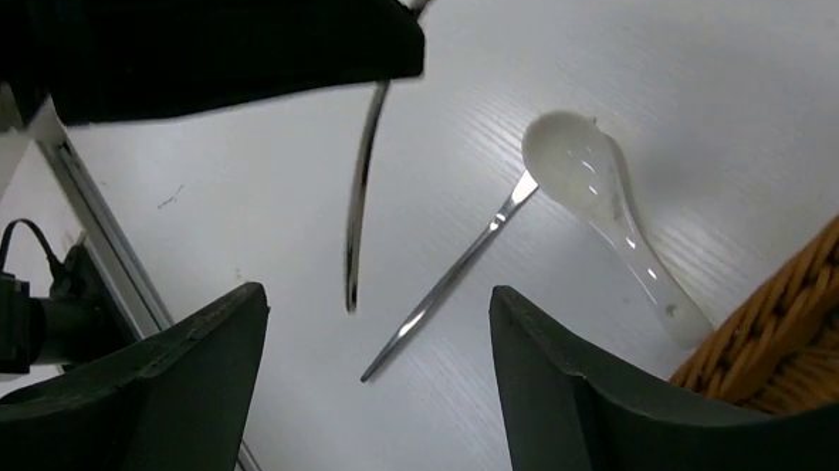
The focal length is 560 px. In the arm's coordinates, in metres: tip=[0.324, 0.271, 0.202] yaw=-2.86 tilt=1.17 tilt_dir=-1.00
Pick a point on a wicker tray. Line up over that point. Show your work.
Wicker tray: at (771, 359)
Going straight down, the gripper lands at: (577, 320)
Gap right in the picture ~ 0.086 m
Gap up in the picture ~ -0.018 m
Picture right, in the arm's axes = (cos(yaw), sin(yaw)) = (cos(-2.86), sin(-2.86)) = (-0.961, -0.278)
Picture up, in the arm's axes = (-sin(yaw), cos(yaw)) = (0.278, -0.961)
Move = gap right * picture right + gap up * picture up = 0.086 * (-0.961, -0.278) + (-0.018) * (0.278, -0.961) = (-0.088, -0.007) m
New position = tip + move = (0.324, 0.271) + (-0.088, -0.007) = (0.236, 0.264) m
Length of the move = sqrt((-0.088)**2 + (-0.007)**2) = 0.088 m
Lined up before the move (within 0.02 m)? 0.088 >= 0.02, so no
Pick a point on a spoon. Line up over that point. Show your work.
Spoon: at (569, 156)
Going straight down, the gripper lands at: (577, 320)
Gap right in the picture ~ 0.006 m
Gap up in the picture ~ 0.087 m
Picture right, in the arm's axes = (cos(yaw), sin(yaw)) = (cos(-2.86), sin(-2.86)) = (-0.961, -0.278)
Picture up, in the arm's axes = (-sin(yaw), cos(yaw)) = (0.278, -0.961)
Move = gap right * picture right + gap up * picture up = 0.006 * (-0.961, -0.278) + 0.087 * (0.278, -0.961) = (0.018, -0.085) m
New position = tip + move = (0.324, 0.271) + (0.018, -0.085) = (0.342, 0.186) m
Length of the move = sqrt(0.018**2 + (-0.085)**2) = 0.087 m
Lined up before the move (within 0.02 m)? 0.087 >= 0.02, so no
